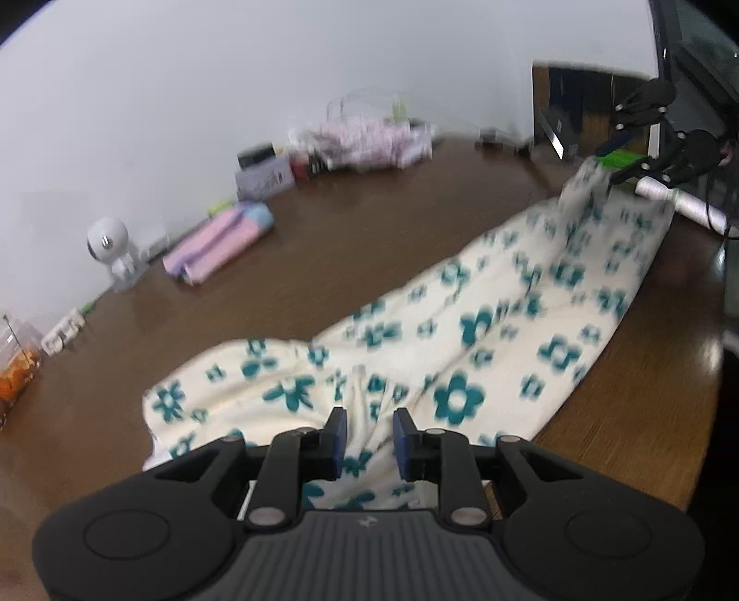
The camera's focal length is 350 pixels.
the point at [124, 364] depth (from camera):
0.31 m.
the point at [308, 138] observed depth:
0.59 m.
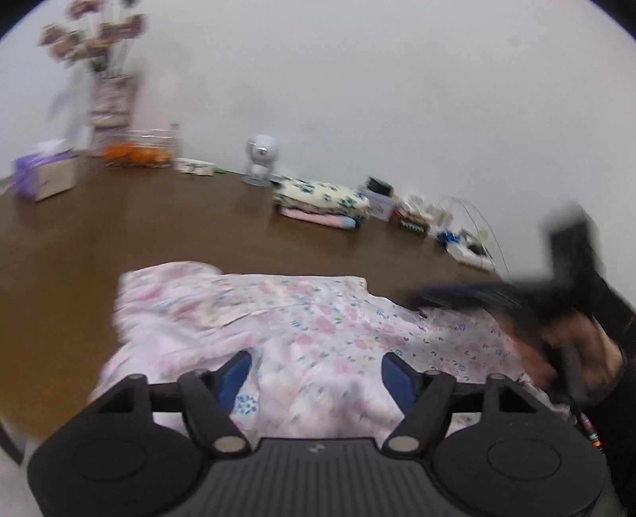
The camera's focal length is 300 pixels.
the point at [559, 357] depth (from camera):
0.22 m.
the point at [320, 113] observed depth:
0.73 m.
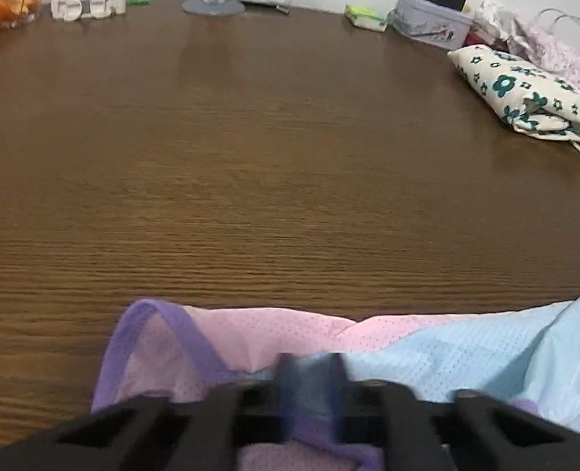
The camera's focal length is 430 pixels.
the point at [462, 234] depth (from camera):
0.26 m.
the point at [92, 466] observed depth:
0.06 m.
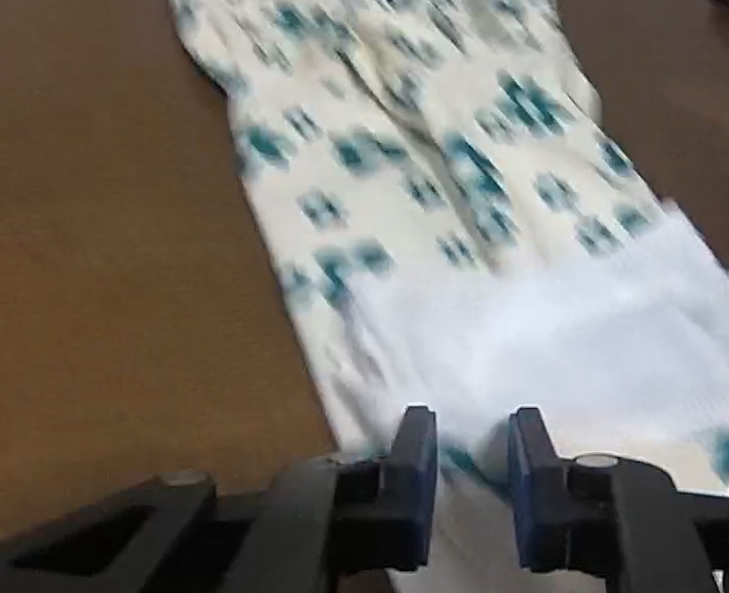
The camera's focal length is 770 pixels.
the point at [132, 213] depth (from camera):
0.26 m.
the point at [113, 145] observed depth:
0.29 m.
